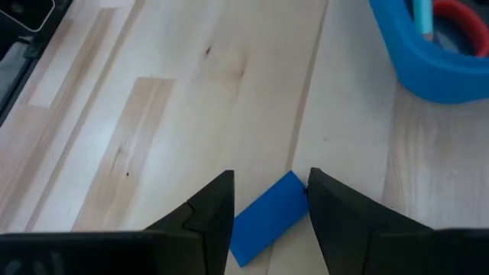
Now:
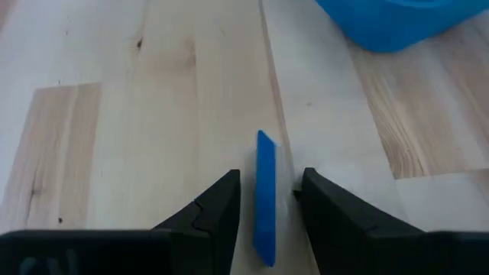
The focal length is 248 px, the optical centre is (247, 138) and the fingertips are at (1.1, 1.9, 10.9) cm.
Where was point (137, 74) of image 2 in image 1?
[200, 78]
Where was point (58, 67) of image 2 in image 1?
[153, 61]
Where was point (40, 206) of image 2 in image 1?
[120, 161]
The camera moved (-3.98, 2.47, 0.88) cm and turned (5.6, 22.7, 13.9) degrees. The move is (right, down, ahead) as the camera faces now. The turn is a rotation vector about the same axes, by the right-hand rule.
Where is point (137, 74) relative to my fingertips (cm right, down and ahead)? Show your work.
In image 1: (200, 78)
Lens distortion: small
Corrected for the turn = (200, 78) rotated by (-5.6, -22.7, -13.9) degrees = (73, 123)
Disparity in x = 73 − 137 = -64 px
Pixels from centre = 73 − 247 = -174 px
Depth = (focal length × move right − pixels from centre × move ahead) ÷ disparity = (248 × (-3.98) − (-174) × 0.88) ÷ (-64) = (-987.04 − (-153.12)) ÷ (-64) = -833.92 ÷ (-64) = 13.0 cm
Right of the camera = (x − centre x) × depth ÷ focal length = (137 − 247) × 13.0 ÷ 248 = -5.8 cm
Down from the camera = (y − centre y) × depth ÷ focal length = (74 − 138) × 13.0 ÷ 248 = -3.4 cm
From the fingertips = (right, down, depth) − fingertips = (-5.8, -3.4, 13.0) − (1.1, 1.9, 10.9) = (-6.9, -5.3, 2.1) cm
Would closing now pinch that exact spot? no
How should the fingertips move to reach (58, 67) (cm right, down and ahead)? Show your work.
In image 1: (153, 61)
Lens distortion: small
Corrected for the turn = (153, 61) rotated by (-5.6, -22.7, -13.9) degrees = (-2, 113)
Disparity in x = -2 − 58 = -60 px
Pixels from centre = -2 − 247 = -249 px
Depth = (focal length × move right − pixels from centre × move ahead) ÷ disparity = (248 × (-3.98) − (-249) × 0.88) ÷ (-60) = (-987.04 − (-219.12)) ÷ (-60) = -767.92 ÷ (-60) = 12.8 cm
Right of the camera = (x − centre x) × depth ÷ focal length = (58 − 247) × 12.8 ÷ 248 = -9.8 cm
Down from the camera = (y − centre y) × depth ÷ focal length = (67 − 138) × 12.8 ÷ 248 = -3.7 cm
From the fingertips = (right, down, depth) − fingertips = (-9.8, -3.7, 12.8) − (1.1, 1.9, 10.9) = (-10.9, -5.6, 1.9) cm
Would closing now pinch that exact spot? no
